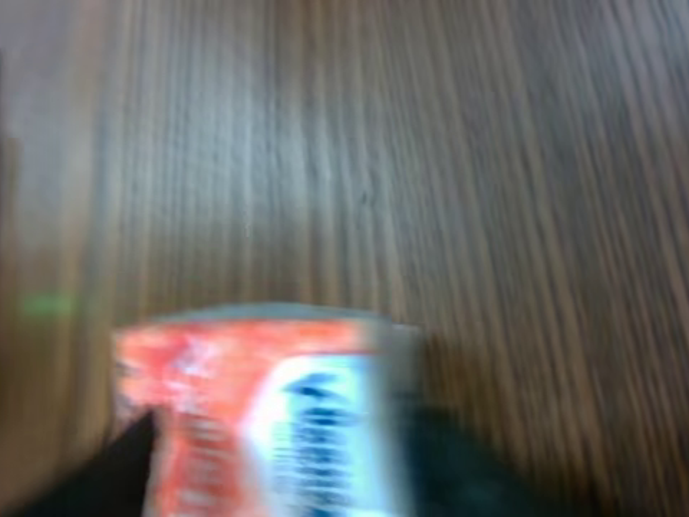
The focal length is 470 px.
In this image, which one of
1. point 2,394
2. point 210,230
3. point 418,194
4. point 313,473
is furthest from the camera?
point 2,394

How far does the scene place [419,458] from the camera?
8.5 cm

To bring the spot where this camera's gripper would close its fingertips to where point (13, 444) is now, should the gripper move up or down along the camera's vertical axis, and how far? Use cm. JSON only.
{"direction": "down", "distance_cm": 4.7}

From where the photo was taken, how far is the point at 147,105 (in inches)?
6.40

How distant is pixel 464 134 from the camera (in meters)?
0.10

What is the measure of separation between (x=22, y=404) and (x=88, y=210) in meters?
0.09

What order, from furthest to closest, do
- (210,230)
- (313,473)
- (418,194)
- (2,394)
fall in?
(2,394)
(210,230)
(418,194)
(313,473)

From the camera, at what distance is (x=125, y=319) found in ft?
0.52

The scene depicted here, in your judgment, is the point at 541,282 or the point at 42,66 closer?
the point at 541,282

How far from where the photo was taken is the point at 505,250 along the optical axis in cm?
9.8

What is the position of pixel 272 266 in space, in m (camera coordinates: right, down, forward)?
(-0.020, 0.002, 0.128)

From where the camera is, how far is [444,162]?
0.349ft

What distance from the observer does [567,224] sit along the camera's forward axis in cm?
9.3

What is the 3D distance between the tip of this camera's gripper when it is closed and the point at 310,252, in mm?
45

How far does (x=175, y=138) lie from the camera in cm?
15.3

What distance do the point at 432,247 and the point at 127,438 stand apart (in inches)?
2.83

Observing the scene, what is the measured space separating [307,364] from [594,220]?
0.06m

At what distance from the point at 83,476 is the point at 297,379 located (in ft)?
0.11

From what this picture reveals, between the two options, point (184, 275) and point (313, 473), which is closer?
point (313, 473)

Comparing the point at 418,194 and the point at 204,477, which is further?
the point at 418,194

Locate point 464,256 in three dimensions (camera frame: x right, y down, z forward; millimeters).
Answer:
(25, 0, 102)

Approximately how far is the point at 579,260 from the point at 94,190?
16.8 cm

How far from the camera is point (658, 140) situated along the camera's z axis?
8.8 cm

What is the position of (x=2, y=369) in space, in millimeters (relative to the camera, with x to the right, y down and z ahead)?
(-159, 52, 199)

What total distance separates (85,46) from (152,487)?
7.28 inches

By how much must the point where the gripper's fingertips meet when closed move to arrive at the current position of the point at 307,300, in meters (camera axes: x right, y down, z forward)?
(0.000, -0.024, 0.027)

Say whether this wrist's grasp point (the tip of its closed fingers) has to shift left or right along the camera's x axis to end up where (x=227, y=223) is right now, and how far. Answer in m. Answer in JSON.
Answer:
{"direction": "left", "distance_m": 0.025}
